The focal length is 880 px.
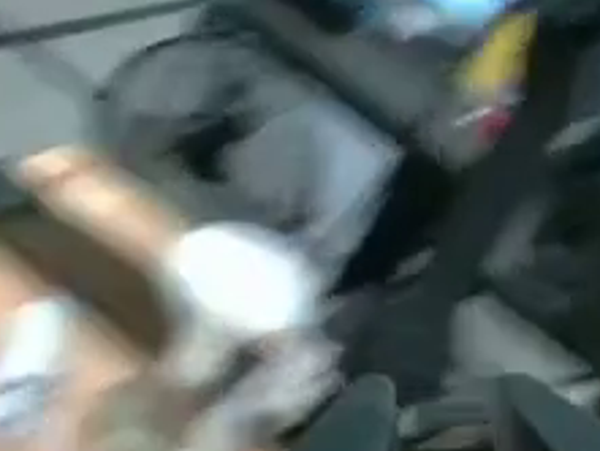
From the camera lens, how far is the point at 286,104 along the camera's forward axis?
2.077 meters

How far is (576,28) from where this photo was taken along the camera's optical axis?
0.558m

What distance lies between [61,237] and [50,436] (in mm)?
201

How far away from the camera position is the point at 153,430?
24.24 inches

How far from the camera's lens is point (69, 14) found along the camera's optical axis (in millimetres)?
3138

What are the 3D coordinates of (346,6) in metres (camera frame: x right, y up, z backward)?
(0.058, 0.265, -1.075)

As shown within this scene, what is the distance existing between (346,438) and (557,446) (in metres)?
0.020

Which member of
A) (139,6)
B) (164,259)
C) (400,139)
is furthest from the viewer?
(139,6)

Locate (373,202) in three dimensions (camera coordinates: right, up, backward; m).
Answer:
(0.084, 0.026, -0.993)

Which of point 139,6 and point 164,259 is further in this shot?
point 139,6

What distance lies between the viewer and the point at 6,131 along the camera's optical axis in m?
2.444

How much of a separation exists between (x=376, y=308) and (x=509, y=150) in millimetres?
150

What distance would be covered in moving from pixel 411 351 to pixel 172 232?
307 mm

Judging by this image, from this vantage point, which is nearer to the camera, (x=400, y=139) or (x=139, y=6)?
(x=400, y=139)

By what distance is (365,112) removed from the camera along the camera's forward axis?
1.011m

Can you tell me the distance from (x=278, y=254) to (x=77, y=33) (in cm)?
271.7

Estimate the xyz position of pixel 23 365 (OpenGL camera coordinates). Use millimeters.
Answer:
(-185, -95, -603)

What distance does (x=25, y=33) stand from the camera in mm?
2917

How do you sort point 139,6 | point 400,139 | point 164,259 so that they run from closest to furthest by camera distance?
point 164,259, point 400,139, point 139,6

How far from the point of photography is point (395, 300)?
63.7 centimetres

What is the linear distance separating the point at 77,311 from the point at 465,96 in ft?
1.982

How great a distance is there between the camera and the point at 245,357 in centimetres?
73.1
